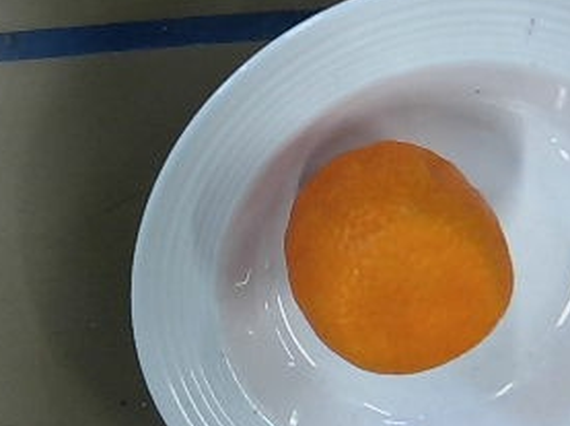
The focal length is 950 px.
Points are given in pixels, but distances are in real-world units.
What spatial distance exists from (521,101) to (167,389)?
0.157 meters

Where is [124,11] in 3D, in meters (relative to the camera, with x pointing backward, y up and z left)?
(-0.315, 0.068, 0.054)

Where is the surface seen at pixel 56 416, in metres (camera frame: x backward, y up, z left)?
(-0.376, -0.080, 0.090)

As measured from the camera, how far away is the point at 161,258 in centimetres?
31.8

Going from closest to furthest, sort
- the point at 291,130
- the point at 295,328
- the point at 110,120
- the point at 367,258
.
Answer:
1. the point at 367,258
2. the point at 291,130
3. the point at 110,120
4. the point at 295,328

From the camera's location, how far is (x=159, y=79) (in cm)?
32.7

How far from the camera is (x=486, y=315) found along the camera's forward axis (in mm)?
301

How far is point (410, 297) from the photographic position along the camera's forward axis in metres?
0.294

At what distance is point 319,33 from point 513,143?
9.0cm

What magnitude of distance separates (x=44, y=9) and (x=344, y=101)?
0.343 ft

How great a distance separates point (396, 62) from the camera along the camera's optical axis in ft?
0.995

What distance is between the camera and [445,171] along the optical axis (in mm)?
310

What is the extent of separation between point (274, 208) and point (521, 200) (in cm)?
9.2

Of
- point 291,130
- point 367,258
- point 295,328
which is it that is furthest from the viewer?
point 295,328

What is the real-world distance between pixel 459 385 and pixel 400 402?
0.024 metres

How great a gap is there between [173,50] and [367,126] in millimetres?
71

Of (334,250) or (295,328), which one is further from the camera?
(295,328)

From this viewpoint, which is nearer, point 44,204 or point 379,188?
point 379,188

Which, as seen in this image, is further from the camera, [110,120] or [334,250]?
[110,120]

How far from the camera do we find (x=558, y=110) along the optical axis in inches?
12.96

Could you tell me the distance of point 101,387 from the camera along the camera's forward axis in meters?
0.374

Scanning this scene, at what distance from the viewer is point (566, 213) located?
14.10 inches

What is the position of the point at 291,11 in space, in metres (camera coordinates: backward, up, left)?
(-0.324, 0.069, -0.002)
